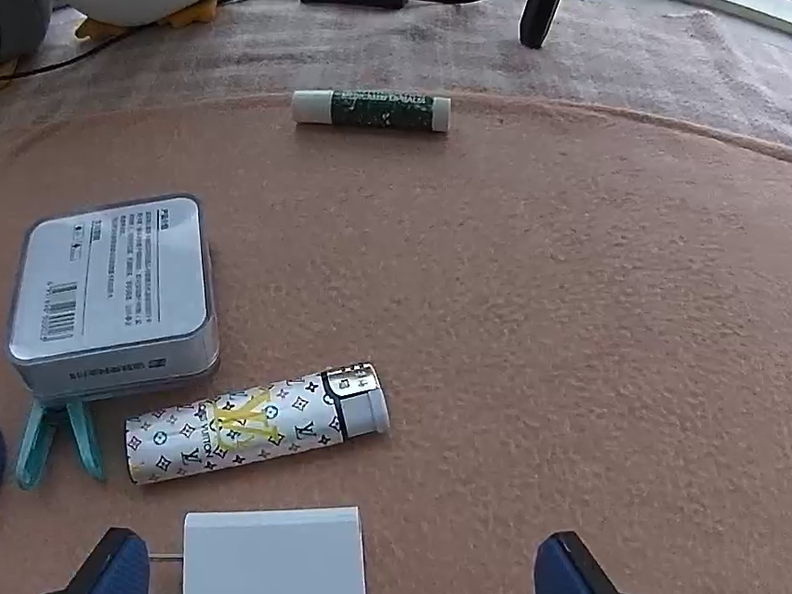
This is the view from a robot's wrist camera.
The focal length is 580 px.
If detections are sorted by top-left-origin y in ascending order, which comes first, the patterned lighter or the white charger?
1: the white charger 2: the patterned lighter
2: the patterned lighter
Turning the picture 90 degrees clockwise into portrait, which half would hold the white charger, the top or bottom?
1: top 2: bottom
1: top
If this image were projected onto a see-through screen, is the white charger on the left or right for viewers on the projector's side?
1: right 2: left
2: left
